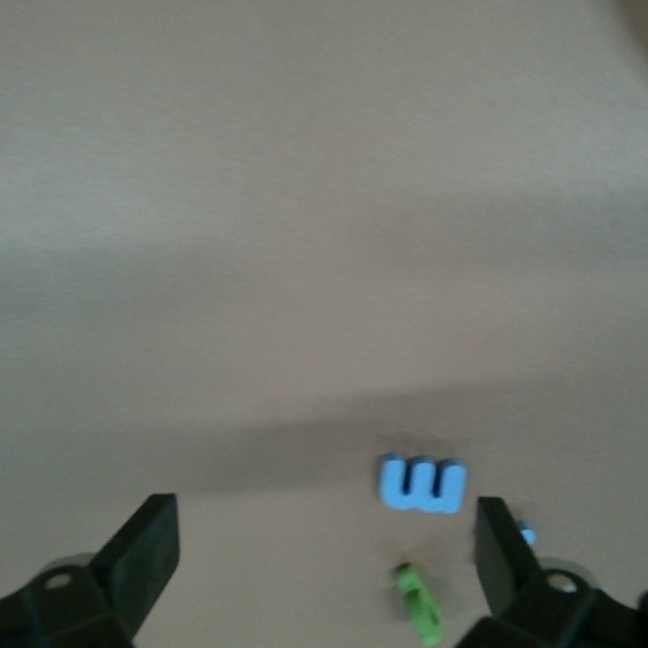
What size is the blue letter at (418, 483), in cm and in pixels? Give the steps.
Real span ≈ 3.9 cm
Edges: (379, 480), (465, 488)
Span in the image = √((465 - 379)² + (488 - 480)²) = 86 px
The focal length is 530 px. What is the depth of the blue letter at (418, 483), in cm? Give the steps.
Distance from the camera = focal length × real span / span in the image = 530 × 3.9 / 86 = 24.0 cm
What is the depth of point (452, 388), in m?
0.231
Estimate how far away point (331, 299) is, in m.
0.221
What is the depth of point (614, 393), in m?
0.233
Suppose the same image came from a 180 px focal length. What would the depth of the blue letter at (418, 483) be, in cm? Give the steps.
Distance from the camera = focal length × real span / span in the image = 180 × 3.9 / 86 = 8.2 cm
